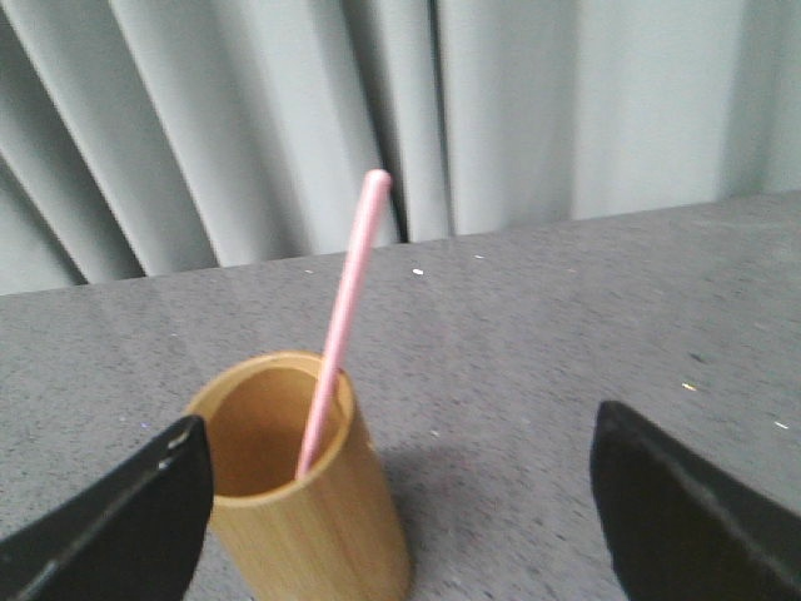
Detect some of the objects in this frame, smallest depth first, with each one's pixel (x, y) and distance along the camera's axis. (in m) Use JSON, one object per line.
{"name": "pink straw", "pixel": [377, 183], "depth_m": 0.239}
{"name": "brown bamboo cup", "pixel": [334, 532], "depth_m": 0.249}
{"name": "gray curtain", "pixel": [138, 138], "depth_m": 0.579}

